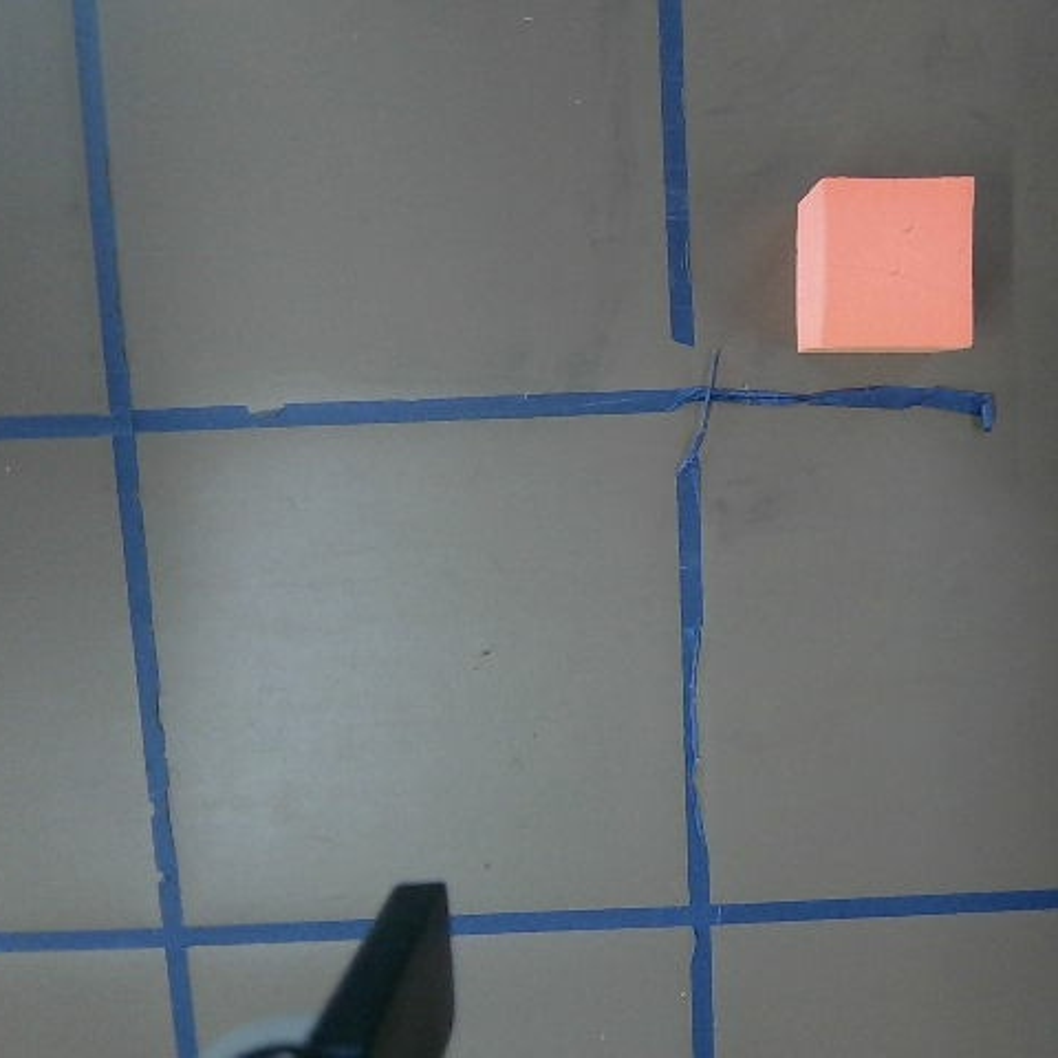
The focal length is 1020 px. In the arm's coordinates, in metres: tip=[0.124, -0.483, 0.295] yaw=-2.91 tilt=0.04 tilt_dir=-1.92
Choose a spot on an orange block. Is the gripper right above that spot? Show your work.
Orange block: pixel (882, 243)
Going straight down, the gripper lands at: (695, 616)
Gap right in the picture ≈ 0.071 m
Gap up in the picture ≈ 0.149 m
Picture right, in the arm's axes = (cos(yaw), sin(yaw)) = (cos(-2.91), sin(-2.91)) = (-0.973, -0.230)
Picture up, in the arm's axes = (-sin(yaw), cos(yaw)) = (0.230, -0.973)
Move = gap right × picture right + gap up × picture up = 0.071 × (-0.973, -0.230) + 0.149 × (0.230, -0.973) = (-0.035, -0.161) m
Goal = tip + move = (0.124, -0.483) + (-0.035, -0.161) = (0.089, -0.644) m
Length of the move = √((-0.035)² + (-0.161)²) = 0.165 m
Lined up (within 0.02 m)? 0.165 ≥ 0.02, so no
